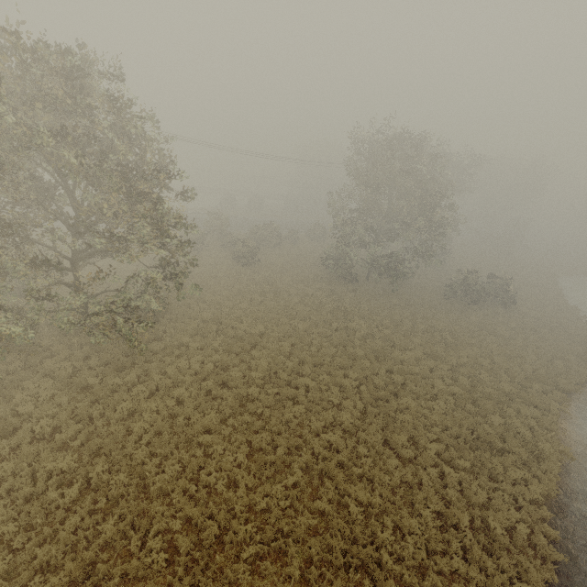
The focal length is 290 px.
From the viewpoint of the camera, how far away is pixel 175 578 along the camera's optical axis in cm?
809

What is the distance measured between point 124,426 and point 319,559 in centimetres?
893

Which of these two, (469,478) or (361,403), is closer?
(469,478)

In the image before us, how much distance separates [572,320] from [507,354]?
15.5m

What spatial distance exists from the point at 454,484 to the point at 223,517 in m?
9.05

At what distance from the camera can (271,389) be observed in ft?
48.5

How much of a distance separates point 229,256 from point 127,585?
27.0 m

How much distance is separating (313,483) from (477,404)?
11189mm

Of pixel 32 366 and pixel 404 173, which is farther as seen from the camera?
pixel 404 173

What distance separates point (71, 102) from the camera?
10.3 metres

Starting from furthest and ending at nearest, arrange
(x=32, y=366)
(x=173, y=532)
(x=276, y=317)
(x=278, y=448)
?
(x=276, y=317), (x=32, y=366), (x=278, y=448), (x=173, y=532)

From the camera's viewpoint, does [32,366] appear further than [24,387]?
Yes

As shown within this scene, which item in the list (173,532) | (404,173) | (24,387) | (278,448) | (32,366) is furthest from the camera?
(404,173)

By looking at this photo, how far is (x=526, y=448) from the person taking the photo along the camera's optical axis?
14.1m

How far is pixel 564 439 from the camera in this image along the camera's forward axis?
15.4 meters

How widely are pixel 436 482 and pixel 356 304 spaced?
1574 cm

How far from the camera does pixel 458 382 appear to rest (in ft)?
58.4

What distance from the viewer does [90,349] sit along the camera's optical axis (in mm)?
15852

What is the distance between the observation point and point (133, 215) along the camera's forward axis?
1328cm

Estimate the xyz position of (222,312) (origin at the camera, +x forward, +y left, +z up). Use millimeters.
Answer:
(21703, 5256, -1390)
